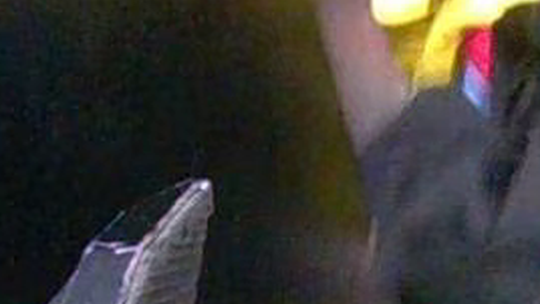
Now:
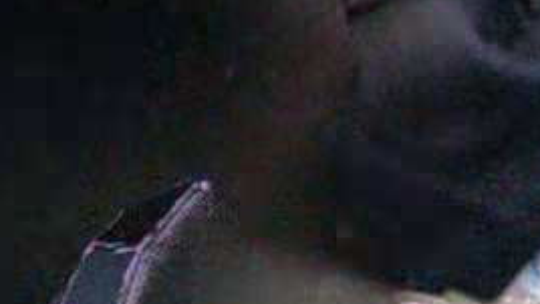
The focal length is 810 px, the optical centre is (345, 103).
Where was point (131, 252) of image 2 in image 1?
on the gripper
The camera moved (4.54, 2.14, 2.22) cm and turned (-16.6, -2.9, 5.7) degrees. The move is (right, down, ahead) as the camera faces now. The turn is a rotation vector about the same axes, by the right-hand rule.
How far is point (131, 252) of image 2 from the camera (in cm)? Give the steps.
In image 1: it moves with the camera, so can't triangulate
Depth by eye ≈ 8.5 cm
